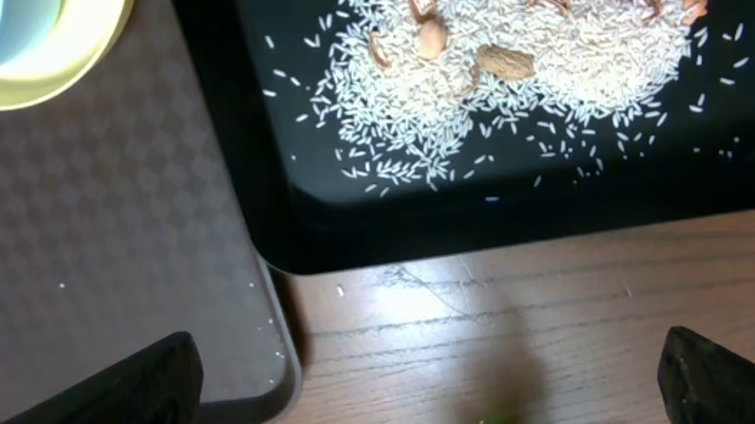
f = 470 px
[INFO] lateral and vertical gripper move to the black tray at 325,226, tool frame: 5.5 cm to the left, 5.2 cm down.
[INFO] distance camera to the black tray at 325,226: 26.4 cm.
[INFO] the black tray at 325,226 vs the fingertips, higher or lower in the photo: Higher.
